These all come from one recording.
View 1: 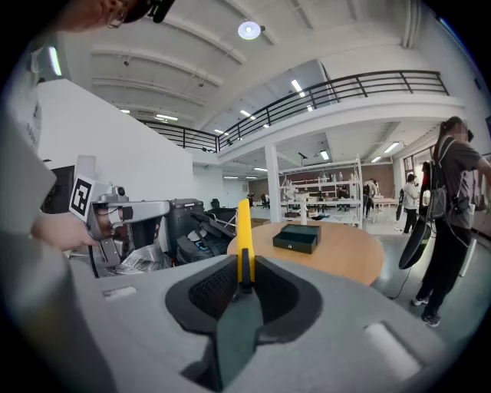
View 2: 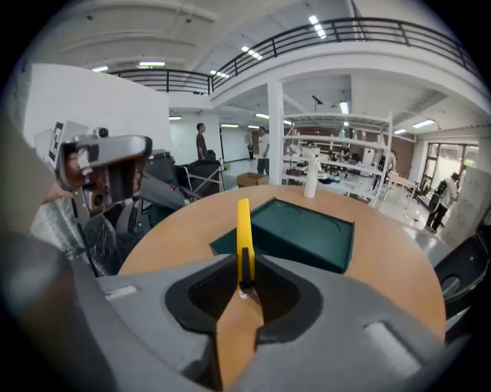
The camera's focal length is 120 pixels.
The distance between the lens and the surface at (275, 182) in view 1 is 10ft.
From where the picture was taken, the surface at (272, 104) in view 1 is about 9ft away.
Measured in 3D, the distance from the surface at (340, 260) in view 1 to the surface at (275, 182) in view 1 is 9ft.
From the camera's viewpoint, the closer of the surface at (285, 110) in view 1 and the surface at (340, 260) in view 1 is the surface at (340, 260) in view 1.
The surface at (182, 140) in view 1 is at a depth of 12ft.
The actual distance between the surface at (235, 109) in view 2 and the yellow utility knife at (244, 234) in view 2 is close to 15ft.
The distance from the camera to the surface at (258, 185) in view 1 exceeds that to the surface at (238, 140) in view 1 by 6ft.
